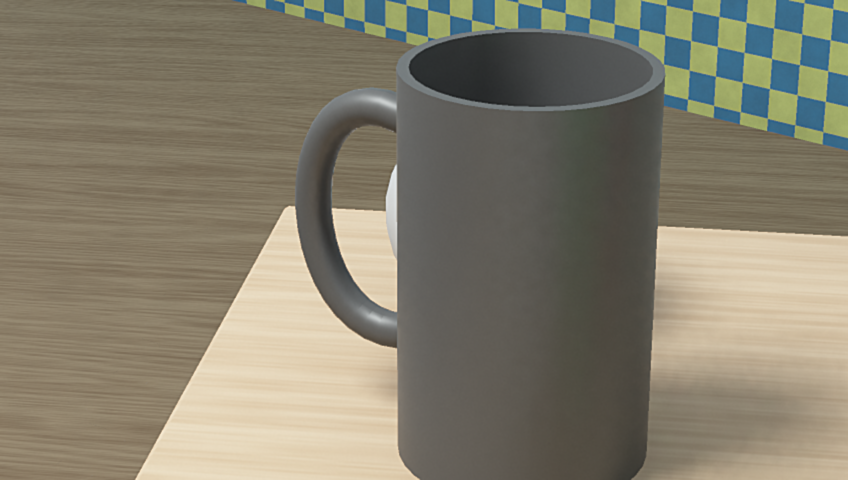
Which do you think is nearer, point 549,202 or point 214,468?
point 549,202

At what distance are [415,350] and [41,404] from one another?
2037mm

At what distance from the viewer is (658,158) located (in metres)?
0.51

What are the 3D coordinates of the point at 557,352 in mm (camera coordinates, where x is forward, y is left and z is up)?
(502, -33, -27)

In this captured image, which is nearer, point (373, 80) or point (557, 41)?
point (557, 41)

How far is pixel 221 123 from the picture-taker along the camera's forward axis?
3.44 meters

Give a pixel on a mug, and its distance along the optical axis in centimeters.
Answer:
(509, 250), 49.1 centimeters

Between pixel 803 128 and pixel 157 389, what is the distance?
1317 millimetres

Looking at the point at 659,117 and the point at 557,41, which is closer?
the point at 659,117

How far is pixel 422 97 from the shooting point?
0.49 meters

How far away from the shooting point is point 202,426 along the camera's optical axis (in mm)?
558

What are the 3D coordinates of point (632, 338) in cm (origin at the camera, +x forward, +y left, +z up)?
(51.3, -5.2, -2.5)

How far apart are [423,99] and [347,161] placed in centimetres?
279.0

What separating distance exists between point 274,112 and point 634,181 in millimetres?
3023

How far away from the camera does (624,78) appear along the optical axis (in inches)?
20.71

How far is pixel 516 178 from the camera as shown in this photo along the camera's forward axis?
0.48 metres

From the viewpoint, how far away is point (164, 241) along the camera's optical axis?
296.9 cm

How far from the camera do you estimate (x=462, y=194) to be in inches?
19.29
